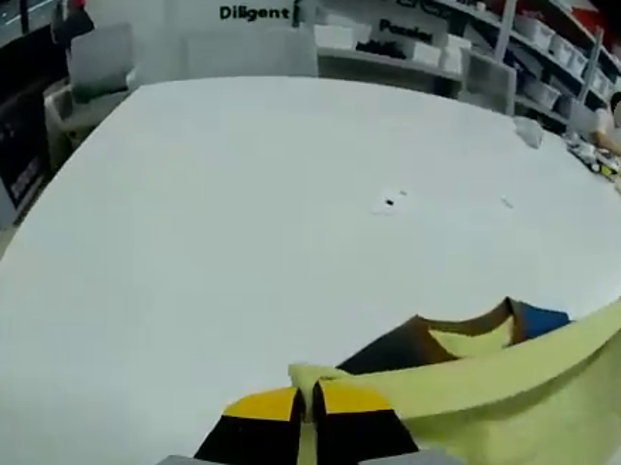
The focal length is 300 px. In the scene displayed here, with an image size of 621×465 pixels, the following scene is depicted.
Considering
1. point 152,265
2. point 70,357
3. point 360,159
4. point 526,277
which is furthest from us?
point 360,159

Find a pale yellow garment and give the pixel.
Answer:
[515, 393]

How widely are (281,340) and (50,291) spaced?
0.228 meters

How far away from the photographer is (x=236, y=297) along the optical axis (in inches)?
9.15

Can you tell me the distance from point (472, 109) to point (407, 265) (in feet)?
2.769

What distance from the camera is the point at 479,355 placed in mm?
208

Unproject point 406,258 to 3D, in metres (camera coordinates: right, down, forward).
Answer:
(0.095, 0.025, 0.287)

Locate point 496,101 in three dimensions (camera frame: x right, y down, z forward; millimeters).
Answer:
(1042, -741, 1324)

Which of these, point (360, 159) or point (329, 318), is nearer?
point (329, 318)

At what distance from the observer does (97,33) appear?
3.980ft

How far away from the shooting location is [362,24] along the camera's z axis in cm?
176.4

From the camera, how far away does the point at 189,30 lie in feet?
5.834

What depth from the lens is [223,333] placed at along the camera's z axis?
207 millimetres

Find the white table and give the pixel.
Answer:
(260,223)

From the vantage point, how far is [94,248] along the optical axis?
0.815 ft

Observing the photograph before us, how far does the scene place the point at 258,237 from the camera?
0.939ft

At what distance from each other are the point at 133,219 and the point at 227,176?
126 millimetres

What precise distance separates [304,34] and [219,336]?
3.024 ft

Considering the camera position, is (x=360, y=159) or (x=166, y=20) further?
(x=166, y=20)
